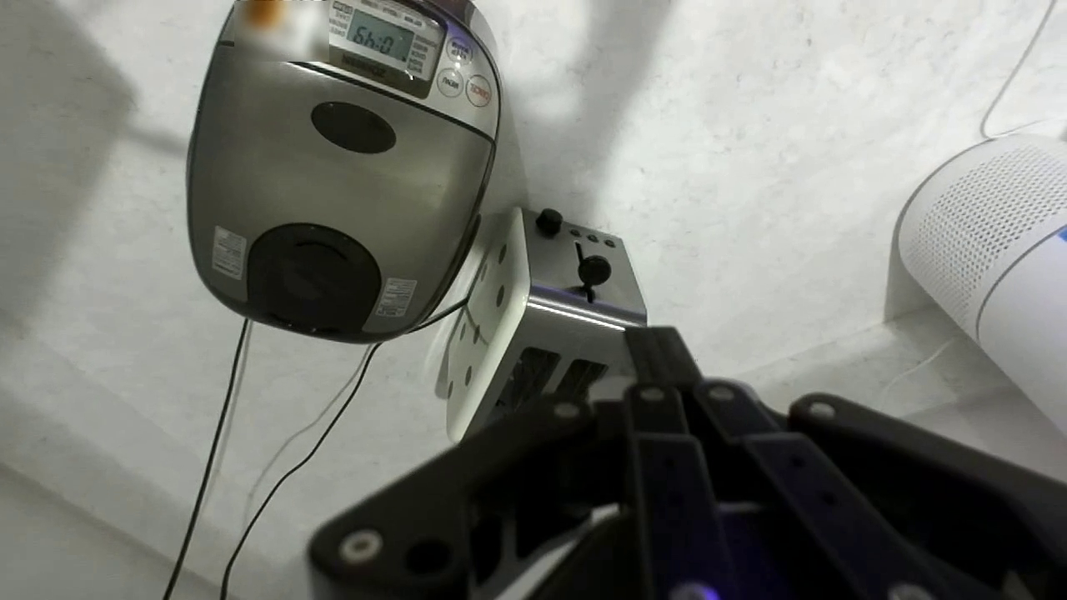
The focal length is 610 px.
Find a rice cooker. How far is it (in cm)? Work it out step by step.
Pixel: (343, 147)
Edge pixels: (187, 171), (489, 171)
Size in the image = 489 - 187 = 302 px
Physical size ≈ 22.9 cm
Depth = focal length · physical size / size in the image = 610 · 22.9 / 302 = 46.3 cm
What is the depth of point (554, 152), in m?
0.68
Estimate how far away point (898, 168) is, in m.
0.73
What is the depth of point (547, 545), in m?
0.12
